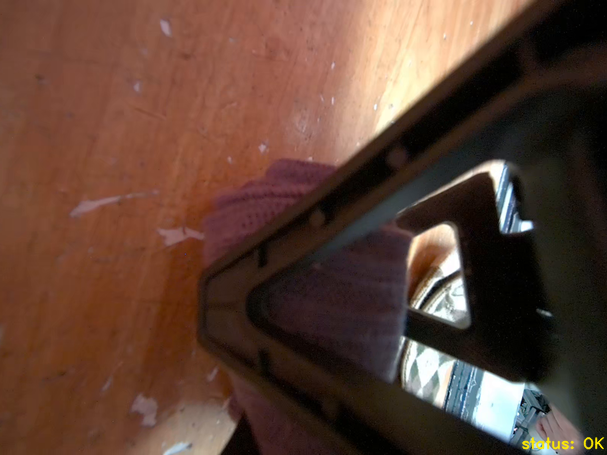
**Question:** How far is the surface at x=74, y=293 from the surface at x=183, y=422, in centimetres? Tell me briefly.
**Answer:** Close to 5.4cm.

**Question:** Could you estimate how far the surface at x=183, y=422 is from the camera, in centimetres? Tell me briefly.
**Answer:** Somewhere near 9.0cm.

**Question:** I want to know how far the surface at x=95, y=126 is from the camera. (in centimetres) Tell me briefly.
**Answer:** The surface at x=95, y=126 sits about 6.3cm away.

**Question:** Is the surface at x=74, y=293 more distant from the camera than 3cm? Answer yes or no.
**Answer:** Yes.

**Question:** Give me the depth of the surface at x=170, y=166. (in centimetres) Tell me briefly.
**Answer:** The depth is 7.4cm.

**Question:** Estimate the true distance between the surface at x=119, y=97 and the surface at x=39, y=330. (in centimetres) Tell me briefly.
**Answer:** The distance is about 5.6cm.

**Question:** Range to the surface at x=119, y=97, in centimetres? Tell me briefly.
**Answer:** Close to 6.5cm.

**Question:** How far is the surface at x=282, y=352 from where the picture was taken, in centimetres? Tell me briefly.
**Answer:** 5.2cm from the camera.

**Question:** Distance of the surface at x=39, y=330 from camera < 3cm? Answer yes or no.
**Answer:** No.

